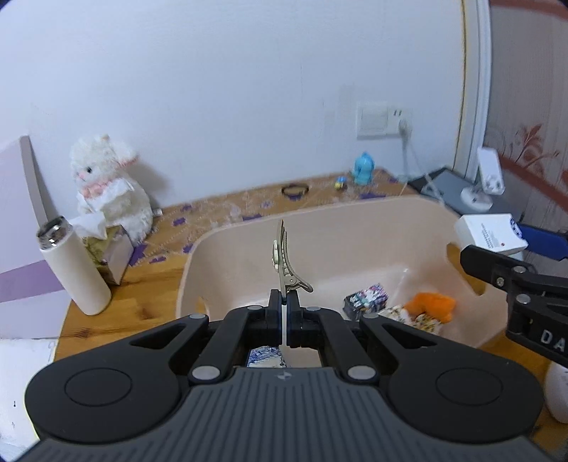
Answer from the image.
- Tell me how far into the scene point [471, 405] sits, measured from the camera. (Unit: inches) Just the number.
= 1.5
- How far is point [274, 105] from where the picture was taken (inches)? Just the number.
= 20.4
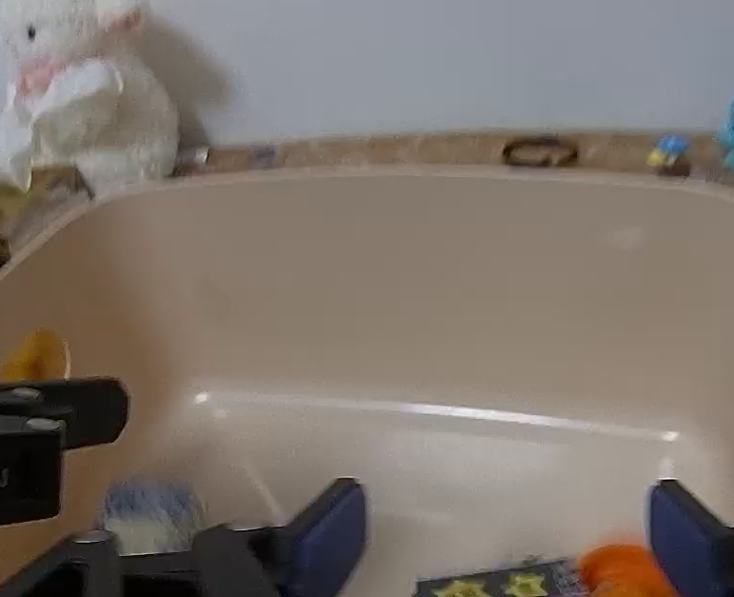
- Tell me how far into the scene point [554, 84] sits, measured from the camera. (Unit: inches) Just the number.
= 21.8
- How far is point [538, 29] from where the picture was taken (inches)? Just the number.
= 20.9
